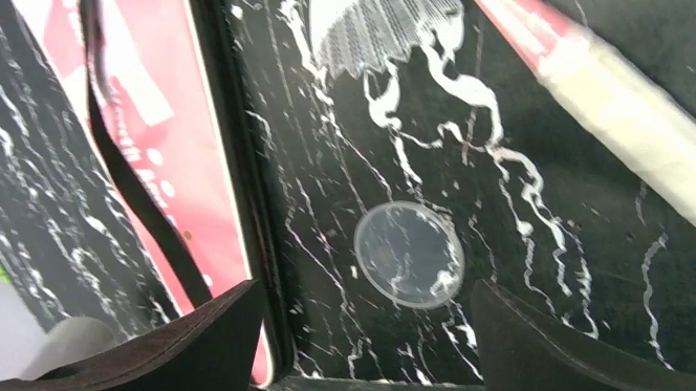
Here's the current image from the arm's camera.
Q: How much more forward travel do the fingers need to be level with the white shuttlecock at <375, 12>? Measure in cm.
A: 13.1 cm
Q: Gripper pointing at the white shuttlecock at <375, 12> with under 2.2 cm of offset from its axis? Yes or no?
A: no
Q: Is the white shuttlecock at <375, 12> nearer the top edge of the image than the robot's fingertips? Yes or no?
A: yes
